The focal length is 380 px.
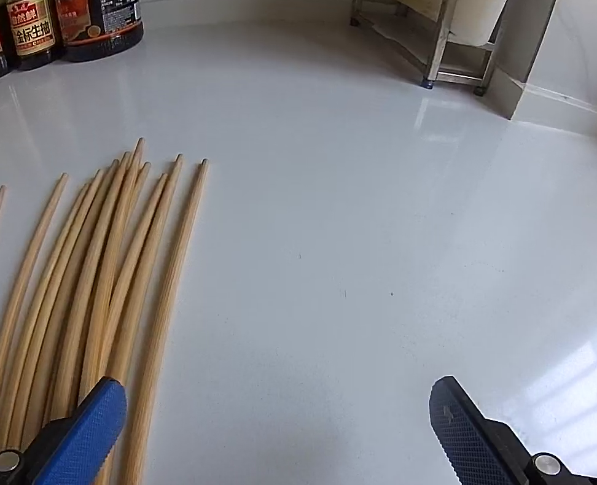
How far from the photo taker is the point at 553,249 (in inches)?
8.41

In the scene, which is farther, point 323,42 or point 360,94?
point 323,42

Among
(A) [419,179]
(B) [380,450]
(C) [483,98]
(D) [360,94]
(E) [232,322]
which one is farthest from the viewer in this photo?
(C) [483,98]

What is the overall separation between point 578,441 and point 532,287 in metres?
0.093

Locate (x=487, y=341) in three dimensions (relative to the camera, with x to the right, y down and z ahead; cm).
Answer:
(9.2, 4.5, 16.3)

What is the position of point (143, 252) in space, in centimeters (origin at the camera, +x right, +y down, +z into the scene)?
(-7.5, 0.3, 17.3)

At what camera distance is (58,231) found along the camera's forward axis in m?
0.181

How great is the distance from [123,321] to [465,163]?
24.9 cm

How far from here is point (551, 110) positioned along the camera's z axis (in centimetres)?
32.9

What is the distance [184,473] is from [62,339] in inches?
3.13

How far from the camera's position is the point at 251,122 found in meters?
0.264

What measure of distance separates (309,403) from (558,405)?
5.00 inches

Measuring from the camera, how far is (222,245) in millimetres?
184

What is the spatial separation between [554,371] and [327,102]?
0.824ft

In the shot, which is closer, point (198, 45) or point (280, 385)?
point (280, 385)

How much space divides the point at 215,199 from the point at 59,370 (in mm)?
122

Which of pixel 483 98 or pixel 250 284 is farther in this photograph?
pixel 483 98

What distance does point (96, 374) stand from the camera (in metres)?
0.124

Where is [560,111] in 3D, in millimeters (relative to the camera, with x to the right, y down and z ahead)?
(293, -156, 331)

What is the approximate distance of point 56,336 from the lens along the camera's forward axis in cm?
13.6

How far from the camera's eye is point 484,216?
0.224 metres

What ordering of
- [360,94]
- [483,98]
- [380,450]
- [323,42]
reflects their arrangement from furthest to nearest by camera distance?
[323,42] → [483,98] → [360,94] → [380,450]

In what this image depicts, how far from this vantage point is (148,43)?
38.0cm
